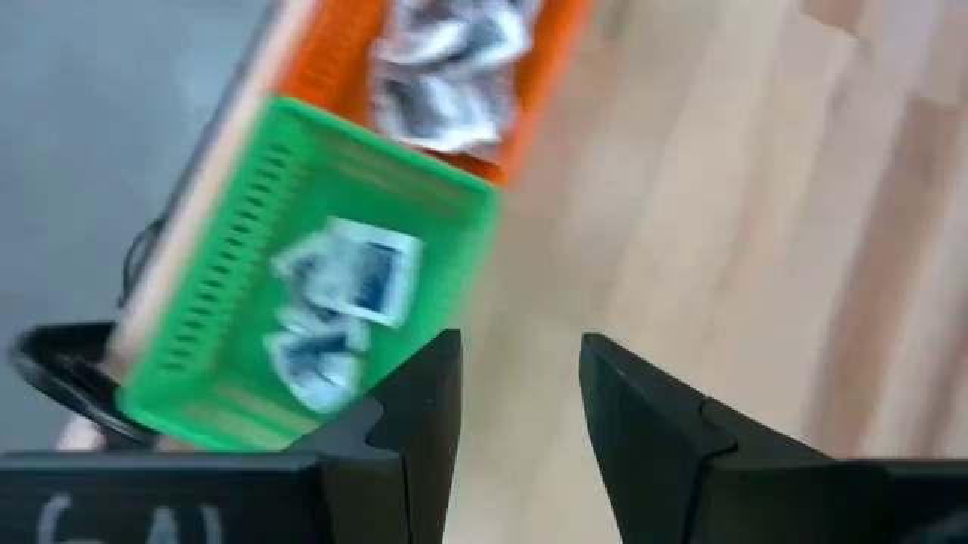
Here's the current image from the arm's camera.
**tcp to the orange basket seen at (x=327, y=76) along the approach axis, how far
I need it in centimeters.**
16.2 cm.

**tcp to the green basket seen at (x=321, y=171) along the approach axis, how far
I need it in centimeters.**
16.7 cm.

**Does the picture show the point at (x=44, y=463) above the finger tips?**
No.

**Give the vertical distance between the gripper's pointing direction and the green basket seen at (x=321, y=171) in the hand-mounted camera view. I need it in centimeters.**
1.9 cm up.

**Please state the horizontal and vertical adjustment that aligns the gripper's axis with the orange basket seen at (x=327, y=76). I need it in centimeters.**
8.9 cm to the left; 6.6 cm up.

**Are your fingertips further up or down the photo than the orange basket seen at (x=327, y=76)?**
Down.

